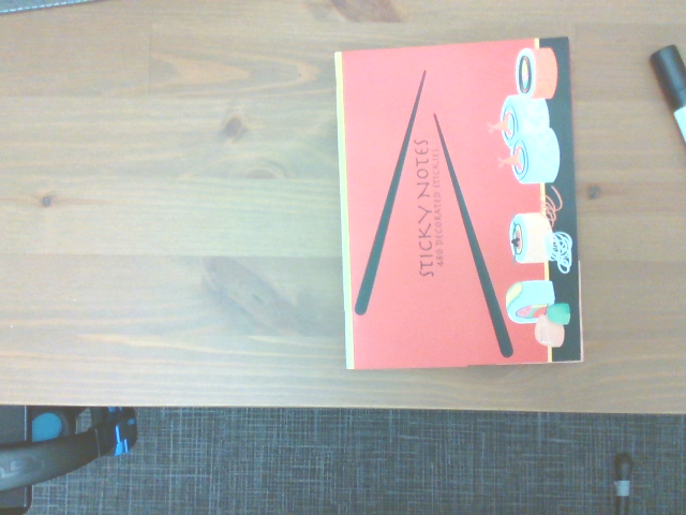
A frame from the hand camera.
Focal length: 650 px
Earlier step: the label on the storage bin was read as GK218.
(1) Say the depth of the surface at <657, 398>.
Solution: 363 mm
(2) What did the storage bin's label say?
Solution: The storage bin's label said GK218.
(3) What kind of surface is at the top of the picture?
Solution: A wooden tabletop
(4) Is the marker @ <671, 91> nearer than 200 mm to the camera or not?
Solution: no
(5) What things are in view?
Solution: A red sticky notes booklet, a wooden table, a black marker-like object at the right, another dark object with a pale band below, and a black and blue item at the lower left.
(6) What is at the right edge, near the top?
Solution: A black-capped marker or pen
